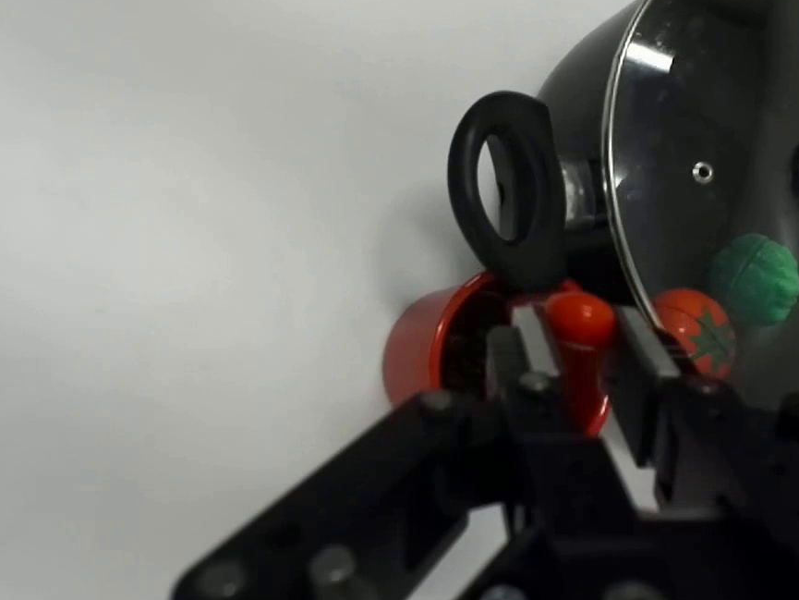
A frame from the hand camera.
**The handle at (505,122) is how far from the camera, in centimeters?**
Close to 26 cm.

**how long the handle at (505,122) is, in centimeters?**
That's around 8 cm.

